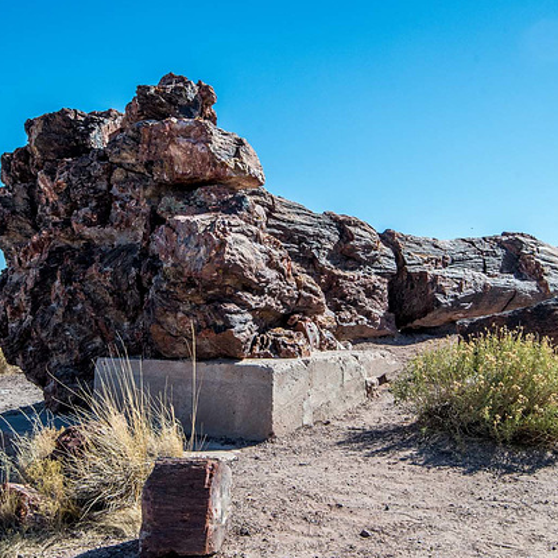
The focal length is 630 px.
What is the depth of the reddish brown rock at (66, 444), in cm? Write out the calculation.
Edges: (54, 442), (85, 442)
Real span ≈ 22.4 cm
Span in pixels = 85 − 54 = 31 px
Depth = focal length × real span ÷ span in pixels = 630 × 22.4 ÷ 31 = 455.2 cm
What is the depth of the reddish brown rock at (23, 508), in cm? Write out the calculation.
Edges: (13, 482), (35, 526)
Real span ≈ 30.9 cm
Span in pixels = √((35 − 13)² + (526 − 482)²) = 49 px
Depth = focal length × real span ÷ span in pixels = 630 × 30.9 ÷ 49 = 397.3 cm
